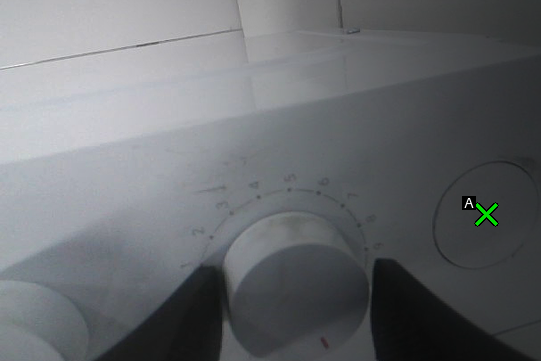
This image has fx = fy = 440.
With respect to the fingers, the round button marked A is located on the right.
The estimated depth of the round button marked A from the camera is 13.4 cm.
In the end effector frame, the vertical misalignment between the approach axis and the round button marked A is 1.5 cm up.
